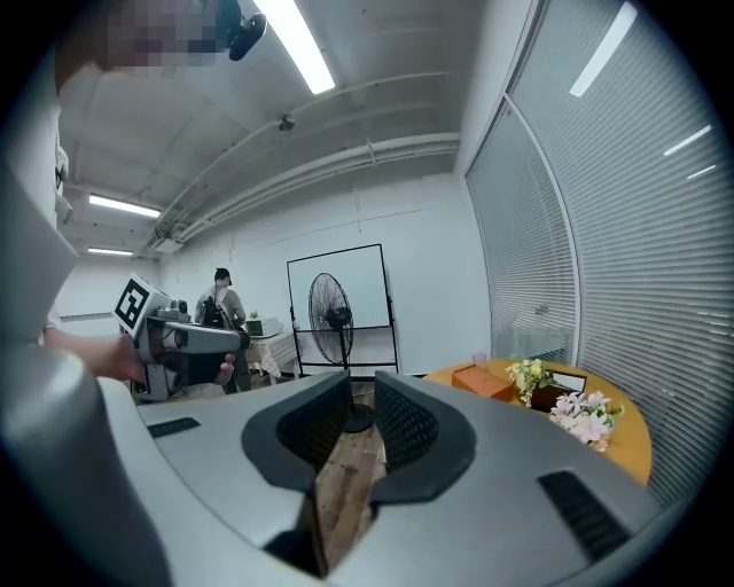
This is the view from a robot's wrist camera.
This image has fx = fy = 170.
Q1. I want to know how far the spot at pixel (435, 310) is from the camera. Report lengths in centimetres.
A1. About 203.4 centimetres.

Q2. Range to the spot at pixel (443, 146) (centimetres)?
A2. Estimated at 159.3 centimetres.

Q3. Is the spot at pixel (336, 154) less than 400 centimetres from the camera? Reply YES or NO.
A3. YES

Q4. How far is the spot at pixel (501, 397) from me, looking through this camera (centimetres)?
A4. I'd say 50.2 centimetres.

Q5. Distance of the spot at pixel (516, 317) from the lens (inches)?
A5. 46.3 inches.

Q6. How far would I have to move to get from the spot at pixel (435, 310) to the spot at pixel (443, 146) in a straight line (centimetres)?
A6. It comes to 198.6 centimetres.

